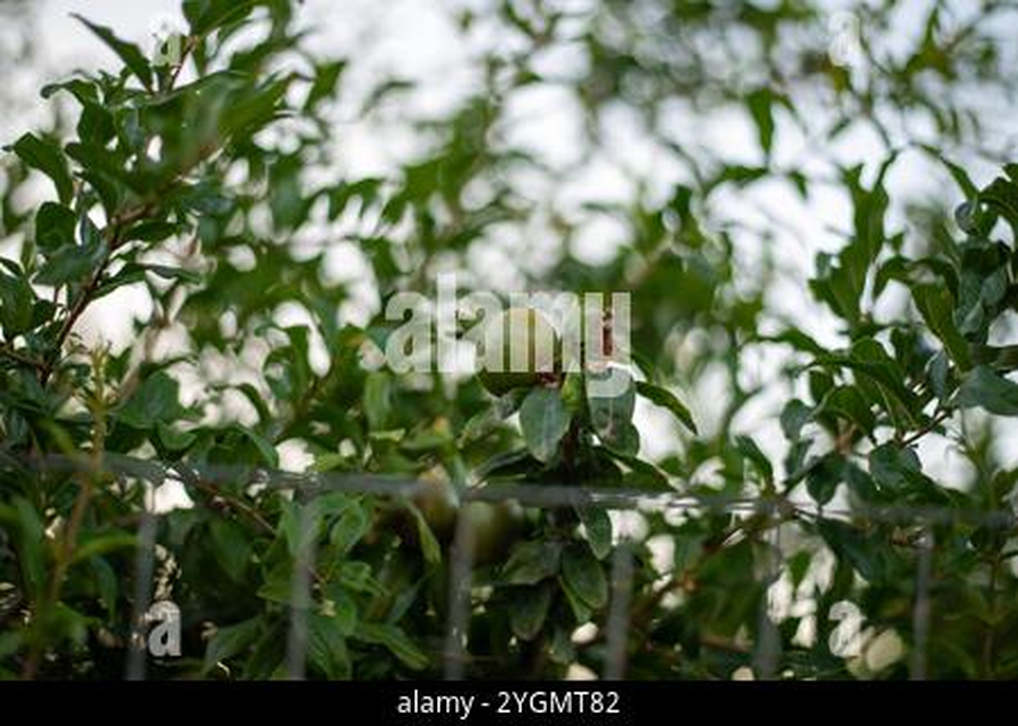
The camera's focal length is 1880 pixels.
The span of the unripe green pomegranate at 513,348 from edge to edge is 5 cm.
The object referred to as the green leaf at 942,321 is roughly 5 cm long.
The green leaf at 942,321 is at a depth of 101 cm.
